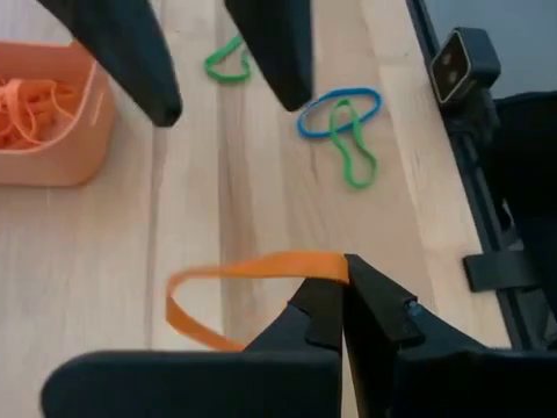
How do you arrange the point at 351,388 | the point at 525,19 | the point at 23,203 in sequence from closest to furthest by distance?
the point at 351,388 < the point at 23,203 < the point at 525,19

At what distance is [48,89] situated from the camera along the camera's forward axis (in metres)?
0.28

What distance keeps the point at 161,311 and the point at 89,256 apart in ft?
0.20

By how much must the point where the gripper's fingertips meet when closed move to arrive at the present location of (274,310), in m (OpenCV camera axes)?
(-0.020, 0.044, 0.128)

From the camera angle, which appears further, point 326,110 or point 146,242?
point 326,110

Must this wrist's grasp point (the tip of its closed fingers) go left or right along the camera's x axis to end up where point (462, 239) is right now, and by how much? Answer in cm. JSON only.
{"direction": "right", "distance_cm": 11.4}

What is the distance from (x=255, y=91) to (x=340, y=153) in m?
0.09

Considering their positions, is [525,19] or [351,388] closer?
[351,388]

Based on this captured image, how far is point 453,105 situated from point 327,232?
0.15m

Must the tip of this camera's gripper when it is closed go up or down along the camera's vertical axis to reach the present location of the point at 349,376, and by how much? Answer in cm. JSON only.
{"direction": "down", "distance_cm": 8.0}

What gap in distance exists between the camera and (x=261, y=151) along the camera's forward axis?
0.28m

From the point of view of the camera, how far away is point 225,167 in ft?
0.91

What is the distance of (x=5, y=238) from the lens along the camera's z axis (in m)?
0.25

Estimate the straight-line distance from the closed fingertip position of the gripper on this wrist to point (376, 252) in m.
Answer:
0.15

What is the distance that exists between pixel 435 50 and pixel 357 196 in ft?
0.57

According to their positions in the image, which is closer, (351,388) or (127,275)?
(351,388)

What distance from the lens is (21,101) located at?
0.26m

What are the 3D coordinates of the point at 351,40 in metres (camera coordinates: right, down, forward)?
(0.066, -0.153, 0.337)

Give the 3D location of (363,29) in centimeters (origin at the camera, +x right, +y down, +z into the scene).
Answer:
(7.9, -16.6, 34.3)

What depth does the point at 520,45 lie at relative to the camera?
1.47 m

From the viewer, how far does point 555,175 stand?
0.59m

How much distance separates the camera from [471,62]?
0.26m

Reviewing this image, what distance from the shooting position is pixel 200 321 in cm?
23.3

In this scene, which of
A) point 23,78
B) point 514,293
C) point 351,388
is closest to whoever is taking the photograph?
point 351,388

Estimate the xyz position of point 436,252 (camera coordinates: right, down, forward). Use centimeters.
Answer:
(11.1, 3.0, 25.5)

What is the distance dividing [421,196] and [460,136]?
0.07m

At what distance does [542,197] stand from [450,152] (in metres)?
0.44
